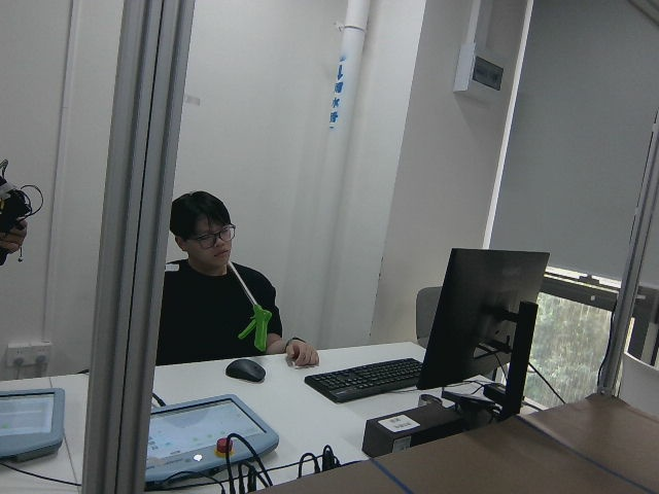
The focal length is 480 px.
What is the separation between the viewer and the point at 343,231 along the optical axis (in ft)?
8.69

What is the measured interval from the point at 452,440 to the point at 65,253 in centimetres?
196.9

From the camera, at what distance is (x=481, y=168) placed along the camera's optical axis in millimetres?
2772

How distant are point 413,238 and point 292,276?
30.90 inches

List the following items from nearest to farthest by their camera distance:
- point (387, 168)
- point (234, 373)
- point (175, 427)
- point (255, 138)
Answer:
point (175, 427) < point (234, 373) < point (387, 168) < point (255, 138)

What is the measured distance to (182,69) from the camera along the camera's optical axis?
1.577 ft

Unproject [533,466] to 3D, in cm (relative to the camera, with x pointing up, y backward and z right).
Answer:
(-37.9, -82.9, 35.5)

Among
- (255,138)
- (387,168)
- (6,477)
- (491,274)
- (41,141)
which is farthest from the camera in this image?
(255,138)

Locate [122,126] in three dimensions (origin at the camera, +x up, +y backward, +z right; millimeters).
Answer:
(119, -461, -200)

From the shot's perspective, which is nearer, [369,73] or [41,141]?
[41,141]

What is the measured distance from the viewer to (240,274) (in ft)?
5.36

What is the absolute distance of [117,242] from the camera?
47.7 centimetres

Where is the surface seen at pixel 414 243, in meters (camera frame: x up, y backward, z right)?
(0.030, -2.548, 0.453)

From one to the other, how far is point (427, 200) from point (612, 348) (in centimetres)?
145.2

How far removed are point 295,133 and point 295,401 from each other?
1908 mm

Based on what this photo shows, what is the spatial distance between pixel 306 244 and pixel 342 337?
0.59 m

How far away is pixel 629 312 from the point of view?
1.20 metres

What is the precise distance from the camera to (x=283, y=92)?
2.68m

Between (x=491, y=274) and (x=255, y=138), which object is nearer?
(x=491, y=274)

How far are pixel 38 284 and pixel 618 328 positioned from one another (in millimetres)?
2250

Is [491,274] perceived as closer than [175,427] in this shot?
No

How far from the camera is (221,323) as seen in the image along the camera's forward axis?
4.970 feet

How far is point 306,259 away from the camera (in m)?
2.83
